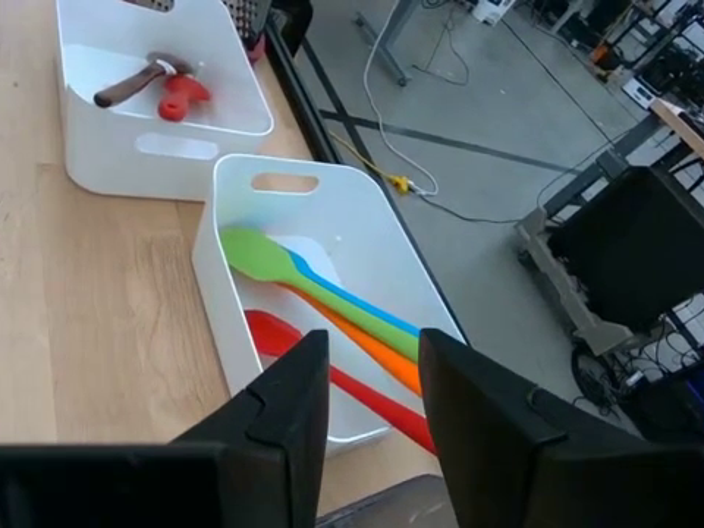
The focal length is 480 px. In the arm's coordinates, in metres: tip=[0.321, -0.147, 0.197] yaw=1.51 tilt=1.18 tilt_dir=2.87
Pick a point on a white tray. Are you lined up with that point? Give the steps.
White tray: pixel (222, 294)
Spot straight below the gripper: below the picture
Gap right in the picture ≈ -0.008 m
Gap up in the picture ≈ 0.135 m
Picture right, in the arm's axes = (cos(yaw), sin(yaw)) = (cos(1.51), sin(1.51)) = (0.061, 0.998)
Picture up, in the arm's axes = (-sin(yaw), cos(yaw)) = (-0.998, 0.061)
Move = gap right × picture right + gap up × picture up = -0.008 × (0.061, 0.998) + 0.135 × (-0.998, 0.061) = (-0.135, 0.000) m
Target = tip + move = (0.321, -0.147) + (-0.135, 0.000) = (0.186, -0.147) m
Distance to move = √((-0.135)² + 0.000²) = 0.135 m
Lined up (within 0.02 m)? 0.135 ≥ 0.02, so no
